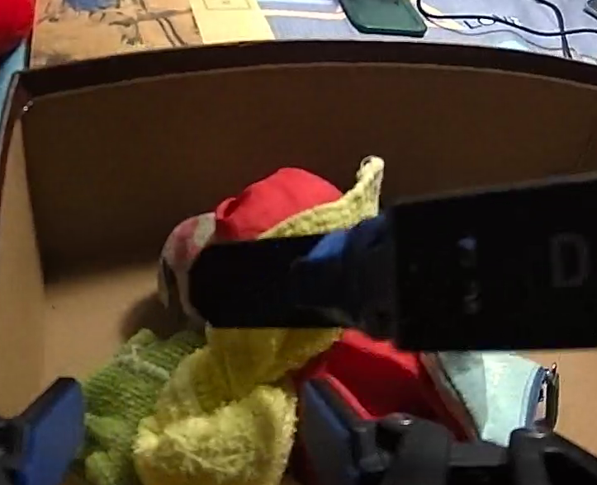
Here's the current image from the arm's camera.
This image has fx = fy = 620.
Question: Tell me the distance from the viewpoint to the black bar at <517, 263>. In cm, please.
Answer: That's 6.8 cm.

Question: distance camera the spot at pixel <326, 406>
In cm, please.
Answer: Looks like 12.3 cm.

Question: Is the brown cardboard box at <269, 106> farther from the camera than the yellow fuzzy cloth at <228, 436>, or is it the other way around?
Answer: That's the brown cardboard box.

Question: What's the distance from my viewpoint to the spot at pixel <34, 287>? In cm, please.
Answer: Depth: 24.2 cm.

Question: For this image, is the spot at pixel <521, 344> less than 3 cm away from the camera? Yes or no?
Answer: No

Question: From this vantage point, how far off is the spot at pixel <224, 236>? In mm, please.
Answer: That's 213 mm.

